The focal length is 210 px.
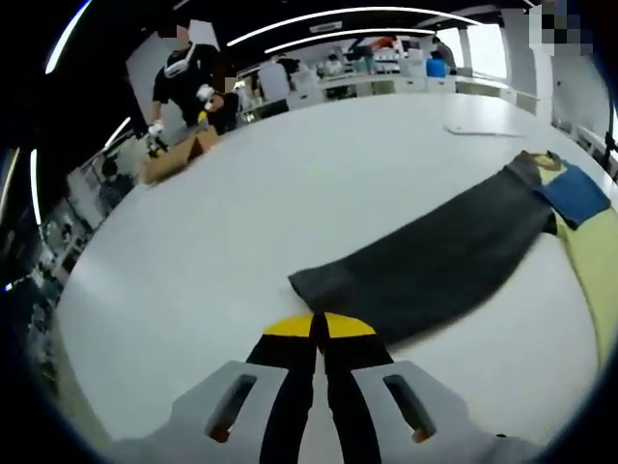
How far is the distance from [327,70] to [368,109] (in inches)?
212.01

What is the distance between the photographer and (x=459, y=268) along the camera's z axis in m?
0.138

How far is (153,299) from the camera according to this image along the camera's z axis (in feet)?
0.658

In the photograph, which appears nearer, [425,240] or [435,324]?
[435,324]

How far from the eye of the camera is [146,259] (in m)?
0.278

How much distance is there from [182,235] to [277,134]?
0.422m

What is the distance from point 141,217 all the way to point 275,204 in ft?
1.679

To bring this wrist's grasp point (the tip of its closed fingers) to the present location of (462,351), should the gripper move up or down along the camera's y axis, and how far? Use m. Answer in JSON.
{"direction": "down", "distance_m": 0.034}

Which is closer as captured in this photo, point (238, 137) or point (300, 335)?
point (300, 335)

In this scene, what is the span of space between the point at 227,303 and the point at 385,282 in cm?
14.6

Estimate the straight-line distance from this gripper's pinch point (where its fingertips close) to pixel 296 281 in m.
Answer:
0.043

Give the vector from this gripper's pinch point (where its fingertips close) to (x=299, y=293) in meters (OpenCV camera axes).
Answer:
(-0.011, 0.000, 0.029)

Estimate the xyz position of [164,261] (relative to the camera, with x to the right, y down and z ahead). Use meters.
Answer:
(-0.242, 0.053, 0.256)

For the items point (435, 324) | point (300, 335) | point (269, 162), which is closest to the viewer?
point (300, 335)

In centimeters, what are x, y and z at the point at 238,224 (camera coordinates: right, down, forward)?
(-10.9, -0.4, 26.9)

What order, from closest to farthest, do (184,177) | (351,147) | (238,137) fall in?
1. (351,147)
2. (184,177)
3. (238,137)

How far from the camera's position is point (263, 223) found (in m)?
0.255

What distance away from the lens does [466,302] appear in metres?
0.117

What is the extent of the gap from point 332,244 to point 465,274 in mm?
128

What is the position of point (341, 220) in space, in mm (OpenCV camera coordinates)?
(26, -7, 222)

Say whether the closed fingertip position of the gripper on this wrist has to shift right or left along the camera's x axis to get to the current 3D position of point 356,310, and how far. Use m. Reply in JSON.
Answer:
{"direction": "right", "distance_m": 0.030}

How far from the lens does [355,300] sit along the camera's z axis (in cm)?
14.0

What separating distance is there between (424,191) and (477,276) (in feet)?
0.420

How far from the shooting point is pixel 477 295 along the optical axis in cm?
11.8

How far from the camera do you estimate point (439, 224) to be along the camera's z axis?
0.176 m

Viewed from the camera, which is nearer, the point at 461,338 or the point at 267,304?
the point at 461,338

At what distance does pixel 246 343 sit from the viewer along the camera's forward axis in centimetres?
14.2
